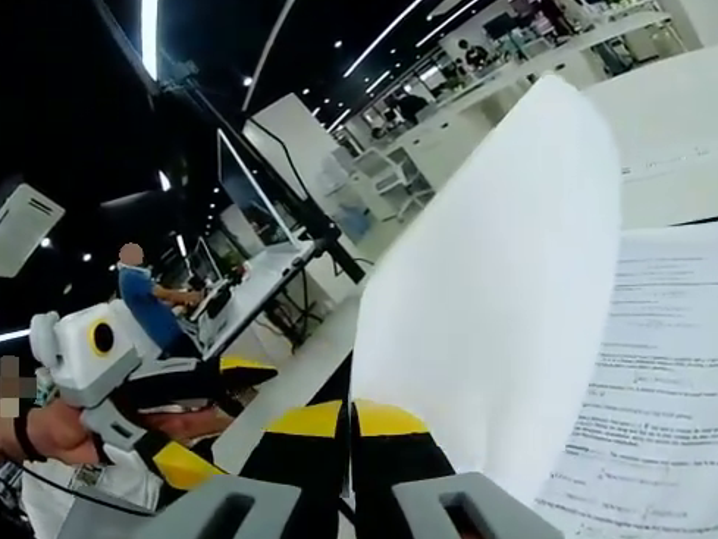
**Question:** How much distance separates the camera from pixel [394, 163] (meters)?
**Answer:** 3.069 m.

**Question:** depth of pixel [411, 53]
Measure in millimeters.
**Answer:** 4748 mm.

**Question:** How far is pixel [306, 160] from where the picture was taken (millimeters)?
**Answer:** 4321 mm.

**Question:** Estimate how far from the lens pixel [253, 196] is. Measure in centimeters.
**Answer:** 50.8 cm.

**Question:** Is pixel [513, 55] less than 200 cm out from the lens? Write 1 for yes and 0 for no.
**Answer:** 0

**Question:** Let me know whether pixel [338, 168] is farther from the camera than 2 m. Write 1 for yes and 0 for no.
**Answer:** 1

